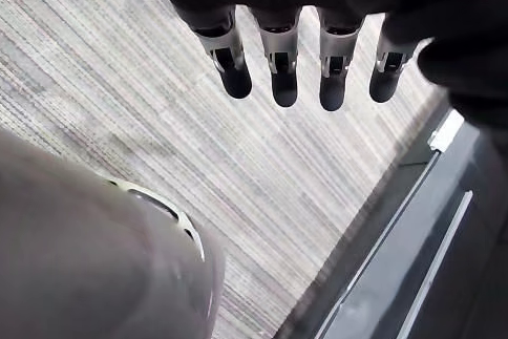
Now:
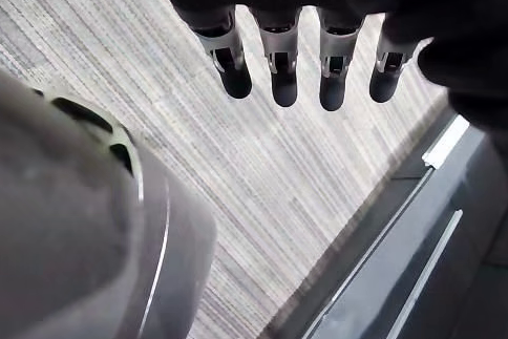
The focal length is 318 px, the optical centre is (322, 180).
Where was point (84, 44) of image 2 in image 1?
[88, 64]
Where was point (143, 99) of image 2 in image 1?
[149, 111]
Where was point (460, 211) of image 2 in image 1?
[470, 192]
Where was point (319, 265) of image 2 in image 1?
[333, 255]
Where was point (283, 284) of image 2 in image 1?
[300, 277]
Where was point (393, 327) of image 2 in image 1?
[410, 311]
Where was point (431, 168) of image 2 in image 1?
[438, 152]
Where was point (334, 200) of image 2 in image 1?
[343, 192]
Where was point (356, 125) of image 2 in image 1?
[359, 115]
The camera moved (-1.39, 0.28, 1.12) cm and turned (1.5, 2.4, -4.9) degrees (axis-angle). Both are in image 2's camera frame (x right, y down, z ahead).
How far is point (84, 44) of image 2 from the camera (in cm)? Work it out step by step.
In image 1: (88, 64)
Lens distortion: small
Without the rotation = (88, 64) rotated by (-1.5, -2.4, 4.9) degrees = (80, 49)
Shift in y = 49 − 44 = 5 px, too small to triangulate
Estimated depth ≈ 47.4 cm
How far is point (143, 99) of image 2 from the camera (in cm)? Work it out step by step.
In image 1: (149, 111)
Lens distortion: small
Without the rotation = (149, 111) rotated by (-1.5, -2.4, 4.9) degrees = (139, 103)
Shift in x = 139 − 143 = -4 px, too small to triangulate
Estimated depth ≈ 51.5 cm
